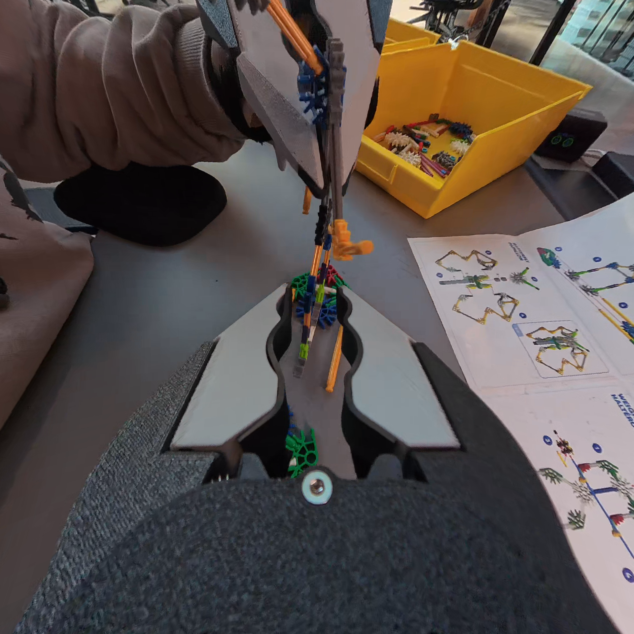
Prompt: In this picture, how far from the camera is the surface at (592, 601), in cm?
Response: 4.2 cm.

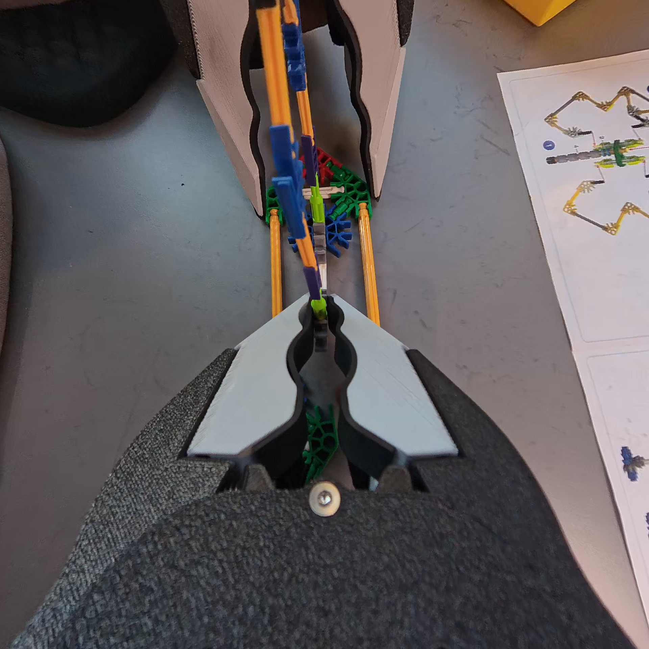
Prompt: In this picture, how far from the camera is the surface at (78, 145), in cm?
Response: 18.3 cm.

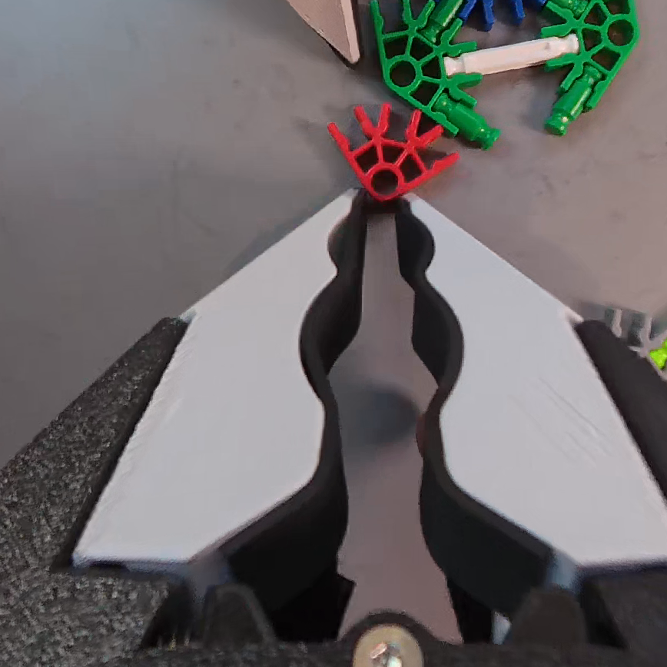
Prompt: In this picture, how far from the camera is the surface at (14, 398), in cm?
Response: 16.7 cm.

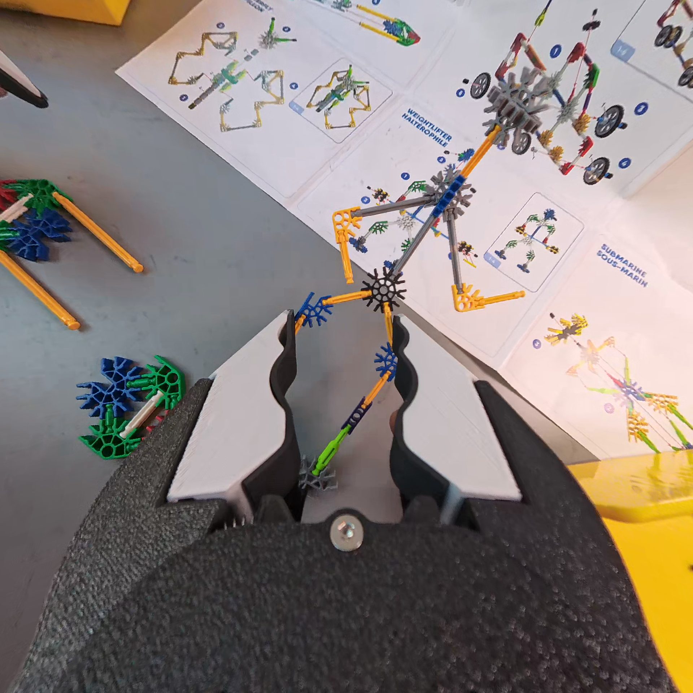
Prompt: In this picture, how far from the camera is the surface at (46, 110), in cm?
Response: 22.5 cm.

